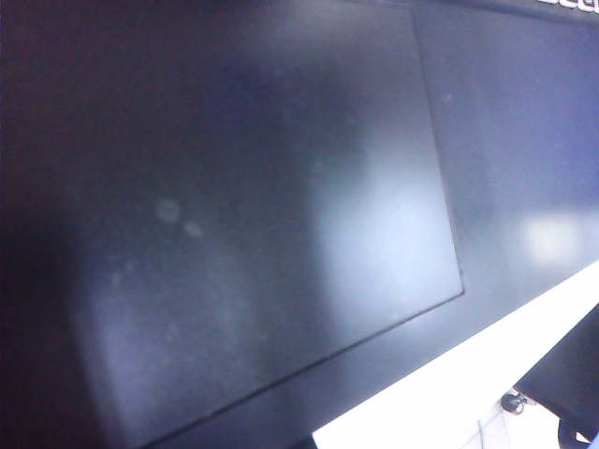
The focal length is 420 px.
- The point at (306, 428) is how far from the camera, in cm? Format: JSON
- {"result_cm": 7.3}
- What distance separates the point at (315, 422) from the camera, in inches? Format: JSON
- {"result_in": 2.9}
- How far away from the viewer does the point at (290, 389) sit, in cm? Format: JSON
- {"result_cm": 7.2}
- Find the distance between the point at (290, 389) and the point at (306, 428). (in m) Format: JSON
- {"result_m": 0.008}
